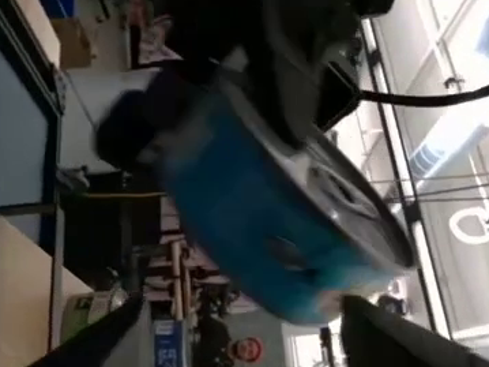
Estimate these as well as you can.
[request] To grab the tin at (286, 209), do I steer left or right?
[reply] Right
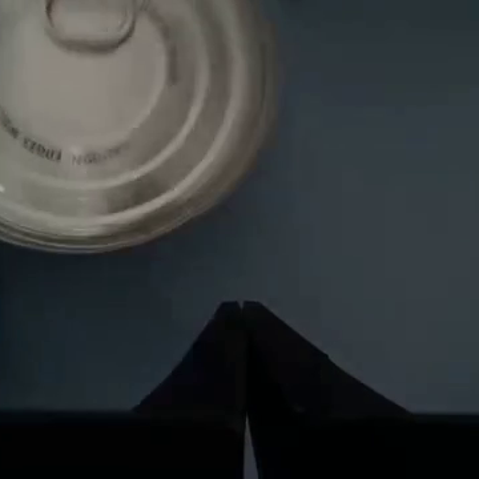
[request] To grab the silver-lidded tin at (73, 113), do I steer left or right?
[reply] Left
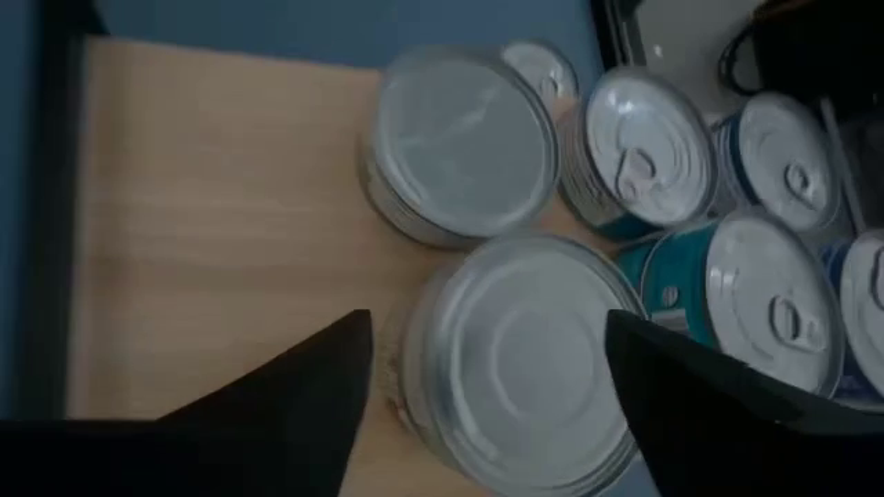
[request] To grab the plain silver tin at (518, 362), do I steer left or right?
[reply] Right
